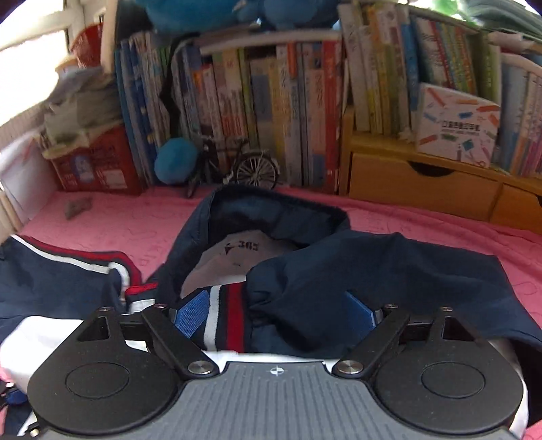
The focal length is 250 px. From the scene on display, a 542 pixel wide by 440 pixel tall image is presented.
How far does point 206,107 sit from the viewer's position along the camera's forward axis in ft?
1.143

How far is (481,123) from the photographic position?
0.721 feet

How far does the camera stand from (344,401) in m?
0.045

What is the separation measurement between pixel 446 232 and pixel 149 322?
33.5cm

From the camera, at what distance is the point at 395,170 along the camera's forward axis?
297 millimetres

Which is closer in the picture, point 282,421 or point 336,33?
point 282,421

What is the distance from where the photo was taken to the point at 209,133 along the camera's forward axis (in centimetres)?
37.3

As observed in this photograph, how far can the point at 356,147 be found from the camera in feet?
1.011

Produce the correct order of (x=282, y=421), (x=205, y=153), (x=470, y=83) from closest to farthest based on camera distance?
(x=282, y=421), (x=470, y=83), (x=205, y=153)

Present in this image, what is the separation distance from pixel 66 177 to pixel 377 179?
0.665 metres

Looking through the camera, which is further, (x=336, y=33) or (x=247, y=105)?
(x=247, y=105)

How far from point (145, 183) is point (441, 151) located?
46.9 cm

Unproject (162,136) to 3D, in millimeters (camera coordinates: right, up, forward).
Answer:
(-188, 158, 364)

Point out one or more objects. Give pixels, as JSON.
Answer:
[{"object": "navy collar", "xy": [305, 237]}]

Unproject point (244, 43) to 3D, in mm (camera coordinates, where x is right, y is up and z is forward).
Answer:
(-44, 261, 275)

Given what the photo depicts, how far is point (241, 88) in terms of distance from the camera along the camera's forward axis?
0.328 metres

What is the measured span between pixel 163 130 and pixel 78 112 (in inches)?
6.88

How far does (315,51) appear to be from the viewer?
268 millimetres
